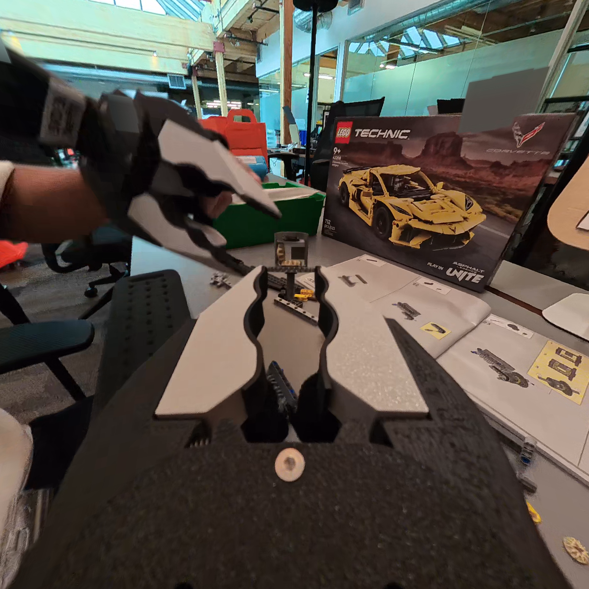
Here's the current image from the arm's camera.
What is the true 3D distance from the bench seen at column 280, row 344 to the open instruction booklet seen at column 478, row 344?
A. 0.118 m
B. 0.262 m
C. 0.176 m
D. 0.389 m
B
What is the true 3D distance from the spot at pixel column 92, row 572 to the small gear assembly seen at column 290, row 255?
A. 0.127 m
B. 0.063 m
A
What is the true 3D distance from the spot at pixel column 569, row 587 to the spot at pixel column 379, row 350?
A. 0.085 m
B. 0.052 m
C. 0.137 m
B
